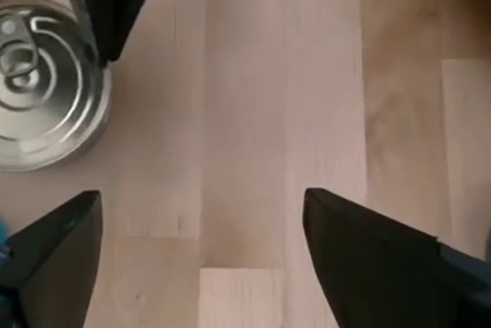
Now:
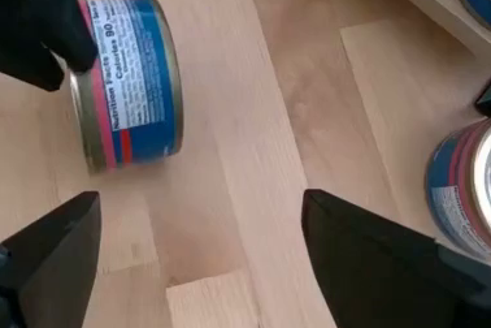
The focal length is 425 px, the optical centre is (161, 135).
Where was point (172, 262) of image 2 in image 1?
[212, 244]
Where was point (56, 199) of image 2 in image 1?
[116, 154]
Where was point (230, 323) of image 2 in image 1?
[254, 318]
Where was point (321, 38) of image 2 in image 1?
[420, 63]
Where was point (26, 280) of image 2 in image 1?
on the gripper
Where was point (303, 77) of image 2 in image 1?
[390, 98]
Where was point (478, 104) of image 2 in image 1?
out of view
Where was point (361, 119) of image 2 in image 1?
[440, 155]
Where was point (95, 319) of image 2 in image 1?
[126, 277]
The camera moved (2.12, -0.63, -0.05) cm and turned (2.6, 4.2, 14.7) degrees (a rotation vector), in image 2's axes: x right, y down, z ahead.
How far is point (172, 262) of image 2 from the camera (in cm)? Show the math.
Match in image 1: (212, 244)
Lens distortion: small
Corrected for the turn = (212, 244) rotated by (-2.6, -4.2, -14.7) degrees = (210, 251)
Disparity in x = 210 - 172 = 38 px
Pixels from centre = 210 - 161 = 49 px
Depth = (focal length × move right - pixels from centre × move ahead) / disparity = (425 × 2.12 - 49 × (-0.05)) / 38 = (901 - (-2.45)) / 38 = 903.45 / 38 = 23.8 cm
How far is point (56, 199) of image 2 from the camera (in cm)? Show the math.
Match in image 1: (116, 154)
Lens distortion: small
Corrected for the turn = (116, 154) rotated by (-2.6, -4.2, -14.7) degrees = (93, 188)
Disparity in x = 93 - 56 = 37 px
Pixels from centre = 93 - 161 = -68 px
Depth = (focal length × move right - pixels from centre × move ahead) / disparity = (425 × 2.12 - (-68) × (-0.05)) / 37 = (901 - 3.4) / 37 = 897.6 / 37 = 24.3 cm
